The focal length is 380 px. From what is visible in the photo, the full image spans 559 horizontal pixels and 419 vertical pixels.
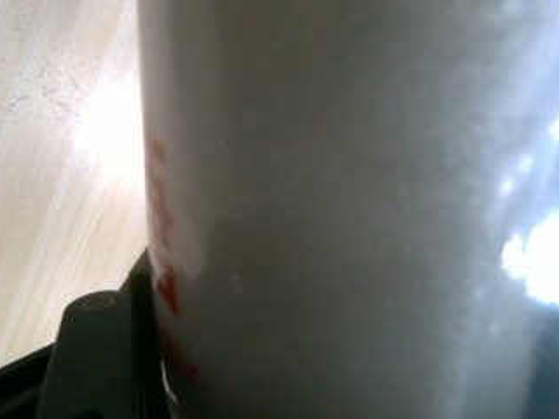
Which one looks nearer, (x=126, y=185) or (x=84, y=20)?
(x=84, y=20)

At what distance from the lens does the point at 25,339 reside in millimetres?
245

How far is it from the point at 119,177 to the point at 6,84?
0.131 meters

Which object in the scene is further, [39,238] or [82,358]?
[39,238]

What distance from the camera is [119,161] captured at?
0.937 feet

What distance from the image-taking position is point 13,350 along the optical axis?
23.7cm

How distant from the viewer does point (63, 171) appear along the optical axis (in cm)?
22.6

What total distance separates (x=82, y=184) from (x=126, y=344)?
0.217 meters

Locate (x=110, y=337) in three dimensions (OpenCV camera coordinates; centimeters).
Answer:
(-3.0, 2.3, 6.6)

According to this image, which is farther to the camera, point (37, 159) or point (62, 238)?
point (62, 238)

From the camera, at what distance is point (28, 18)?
166 millimetres

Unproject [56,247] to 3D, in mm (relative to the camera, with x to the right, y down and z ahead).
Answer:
(-149, 25, 245)

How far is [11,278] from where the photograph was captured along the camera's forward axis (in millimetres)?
213

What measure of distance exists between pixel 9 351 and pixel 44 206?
0.099 m

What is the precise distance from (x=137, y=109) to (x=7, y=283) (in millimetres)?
151

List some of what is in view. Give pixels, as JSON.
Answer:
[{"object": "bag", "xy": [348, 217]}]

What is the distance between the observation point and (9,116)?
0.174 m

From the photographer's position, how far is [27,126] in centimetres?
18.6
